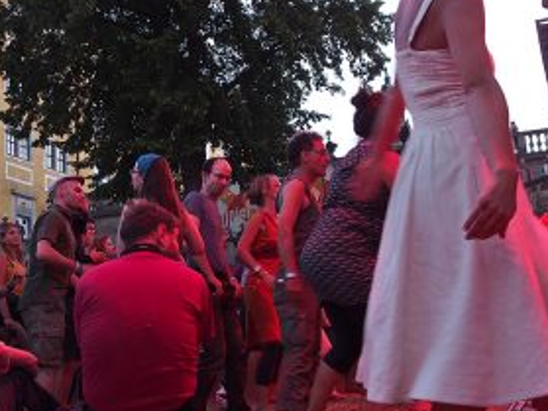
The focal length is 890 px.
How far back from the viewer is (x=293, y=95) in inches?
871

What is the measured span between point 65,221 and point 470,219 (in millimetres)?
4500

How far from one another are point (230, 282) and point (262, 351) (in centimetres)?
61

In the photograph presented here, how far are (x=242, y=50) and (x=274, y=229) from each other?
596 inches

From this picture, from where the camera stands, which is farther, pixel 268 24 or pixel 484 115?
pixel 268 24

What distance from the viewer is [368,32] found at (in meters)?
23.1

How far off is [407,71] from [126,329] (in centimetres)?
170

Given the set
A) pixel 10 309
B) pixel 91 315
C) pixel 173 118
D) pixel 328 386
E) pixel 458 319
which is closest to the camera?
pixel 458 319

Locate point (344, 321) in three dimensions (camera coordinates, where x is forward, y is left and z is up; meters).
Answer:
(4.87, -0.39, -0.63)

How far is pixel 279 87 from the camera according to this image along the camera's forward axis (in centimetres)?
2165

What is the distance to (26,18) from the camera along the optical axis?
21.0 m

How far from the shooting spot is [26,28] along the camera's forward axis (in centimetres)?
2112

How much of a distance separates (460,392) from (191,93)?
1786 centimetres

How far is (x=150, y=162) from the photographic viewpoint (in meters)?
6.22

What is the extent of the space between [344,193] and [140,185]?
184 centimetres

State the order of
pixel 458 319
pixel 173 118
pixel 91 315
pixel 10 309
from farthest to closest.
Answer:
pixel 173 118 → pixel 10 309 → pixel 91 315 → pixel 458 319

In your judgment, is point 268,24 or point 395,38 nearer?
point 395,38

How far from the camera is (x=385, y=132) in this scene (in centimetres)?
332

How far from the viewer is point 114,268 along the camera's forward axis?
13.0ft

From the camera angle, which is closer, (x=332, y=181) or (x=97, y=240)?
(x=332, y=181)

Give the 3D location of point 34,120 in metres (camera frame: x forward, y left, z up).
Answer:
(21.91, 5.89, 2.07)

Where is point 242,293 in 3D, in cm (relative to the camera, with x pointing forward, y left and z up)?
(725, 26, -72)

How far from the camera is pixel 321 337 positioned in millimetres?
6563
